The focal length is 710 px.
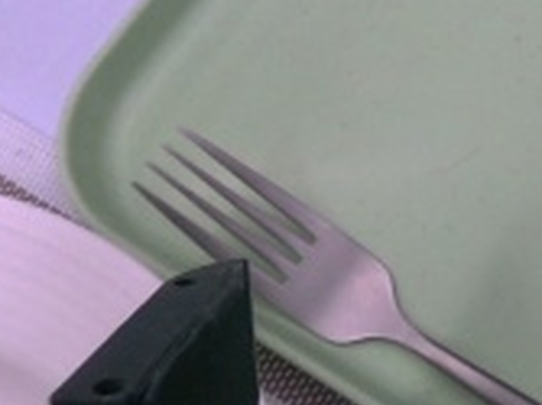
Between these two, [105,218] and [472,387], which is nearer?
[472,387]

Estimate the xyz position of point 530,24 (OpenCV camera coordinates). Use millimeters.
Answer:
(69, -48, 181)

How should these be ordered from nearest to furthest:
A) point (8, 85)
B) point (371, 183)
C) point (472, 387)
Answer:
1. point (472, 387)
2. point (371, 183)
3. point (8, 85)

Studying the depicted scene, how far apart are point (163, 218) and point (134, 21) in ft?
0.177

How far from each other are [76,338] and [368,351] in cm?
6.1

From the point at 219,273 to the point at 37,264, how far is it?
0.237 feet

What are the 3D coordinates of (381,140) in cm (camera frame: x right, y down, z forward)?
(2.8, -1.6, 18.0)

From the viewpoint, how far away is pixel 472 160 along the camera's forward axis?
172mm

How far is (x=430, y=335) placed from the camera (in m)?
0.159

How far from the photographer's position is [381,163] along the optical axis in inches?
7.01

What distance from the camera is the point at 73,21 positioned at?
22.3 centimetres

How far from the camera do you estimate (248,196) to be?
0.603ft

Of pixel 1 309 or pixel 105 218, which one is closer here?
pixel 1 309

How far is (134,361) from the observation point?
0.252 feet

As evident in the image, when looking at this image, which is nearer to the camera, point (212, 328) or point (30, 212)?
point (212, 328)

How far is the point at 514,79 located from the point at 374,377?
0.084 meters

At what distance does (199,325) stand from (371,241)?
0.093m

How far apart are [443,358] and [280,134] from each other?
2.85 inches

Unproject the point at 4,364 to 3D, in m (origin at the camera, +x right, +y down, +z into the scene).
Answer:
(-0.054, 0.034, 0.161)

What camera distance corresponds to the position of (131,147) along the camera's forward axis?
0.198 meters

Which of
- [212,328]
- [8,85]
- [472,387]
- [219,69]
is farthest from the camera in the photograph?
[8,85]

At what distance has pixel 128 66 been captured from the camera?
0.663ft

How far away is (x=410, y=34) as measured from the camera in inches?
7.45
